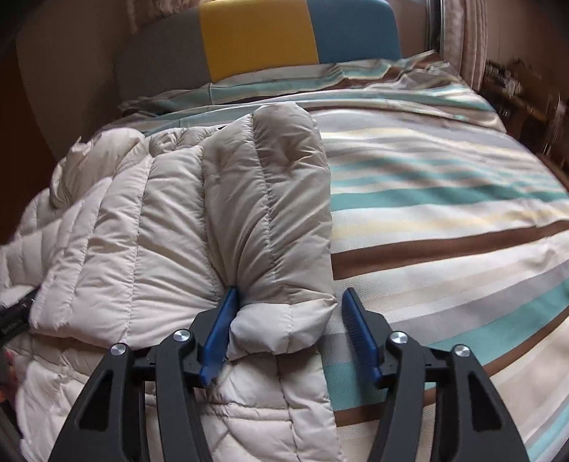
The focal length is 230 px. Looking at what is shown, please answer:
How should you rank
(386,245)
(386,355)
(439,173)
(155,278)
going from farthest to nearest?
(439,173) > (386,245) > (155,278) > (386,355)

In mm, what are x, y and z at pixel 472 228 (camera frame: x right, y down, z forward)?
(141, -3, 131)

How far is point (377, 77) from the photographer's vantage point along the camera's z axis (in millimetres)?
590

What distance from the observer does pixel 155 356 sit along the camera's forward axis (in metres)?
0.068

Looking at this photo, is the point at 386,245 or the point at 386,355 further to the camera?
the point at 386,245

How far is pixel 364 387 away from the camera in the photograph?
0.084m

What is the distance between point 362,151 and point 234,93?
1.922ft

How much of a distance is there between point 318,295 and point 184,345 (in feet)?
0.196

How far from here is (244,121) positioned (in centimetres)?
14.3

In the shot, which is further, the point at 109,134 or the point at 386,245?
the point at 109,134

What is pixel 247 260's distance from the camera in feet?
0.356

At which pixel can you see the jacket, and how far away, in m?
[171,227], 0.124 m

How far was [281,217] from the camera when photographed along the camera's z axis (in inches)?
4.33

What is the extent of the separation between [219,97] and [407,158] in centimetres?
62.3

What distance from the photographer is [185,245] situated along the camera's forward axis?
12.1 cm

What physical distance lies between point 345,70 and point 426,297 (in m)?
0.773

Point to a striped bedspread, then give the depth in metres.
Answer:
(456, 220), 0.137 metres

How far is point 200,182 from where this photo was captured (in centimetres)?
14.0

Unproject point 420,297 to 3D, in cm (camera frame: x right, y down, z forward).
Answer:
(7.6, 3.7, 10.8)
